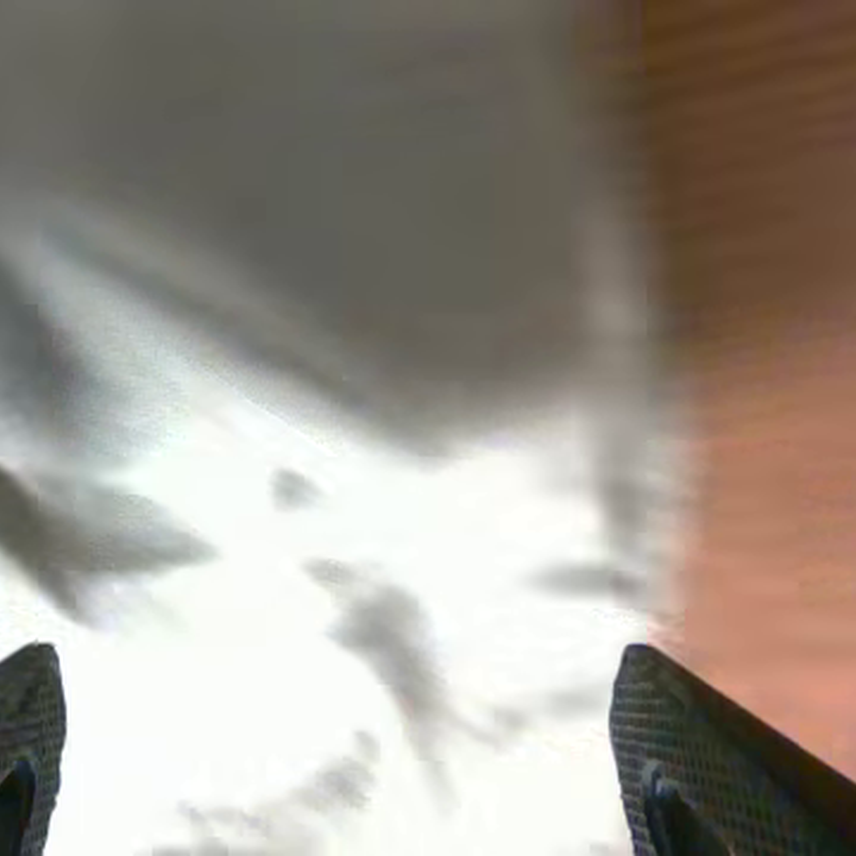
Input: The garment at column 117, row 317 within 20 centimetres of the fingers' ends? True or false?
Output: true
